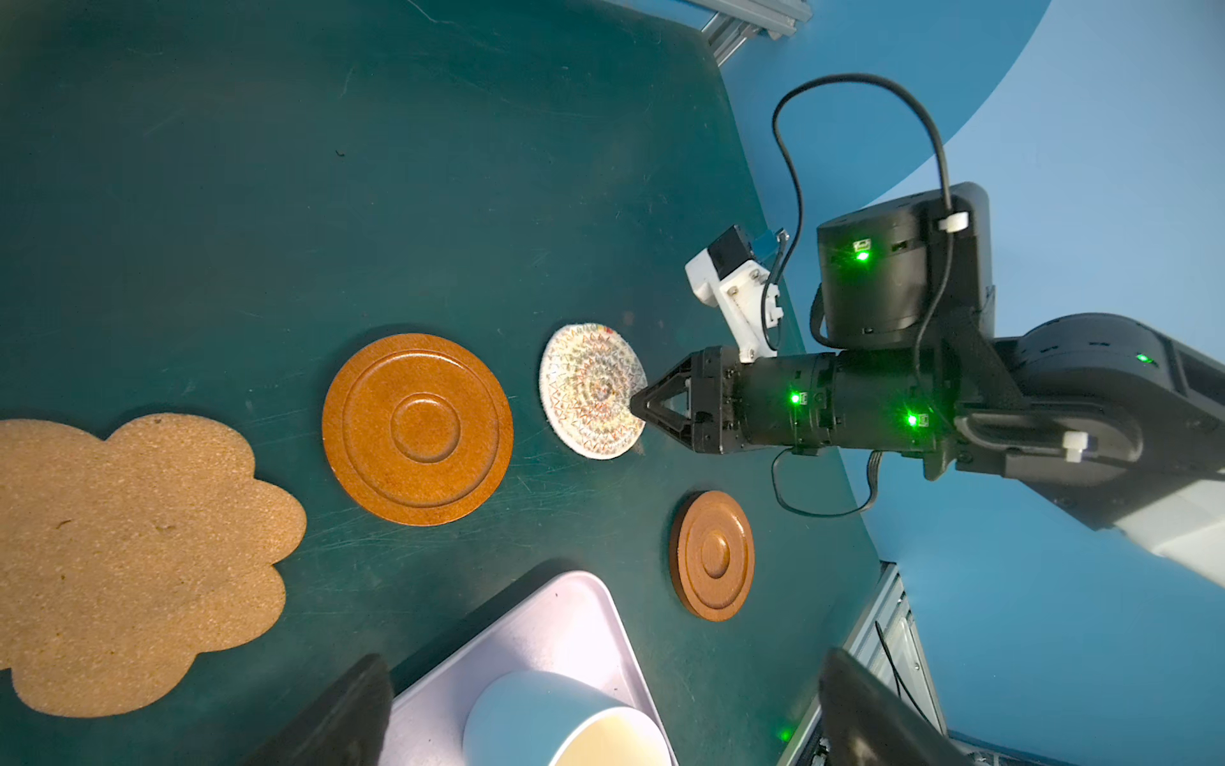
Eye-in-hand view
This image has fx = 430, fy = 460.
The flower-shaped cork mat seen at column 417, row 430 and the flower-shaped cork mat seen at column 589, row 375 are 13.2 cm apart.
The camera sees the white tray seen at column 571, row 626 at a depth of 30.1 cm.
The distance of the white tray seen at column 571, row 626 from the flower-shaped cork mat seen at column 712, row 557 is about 15.6 cm.
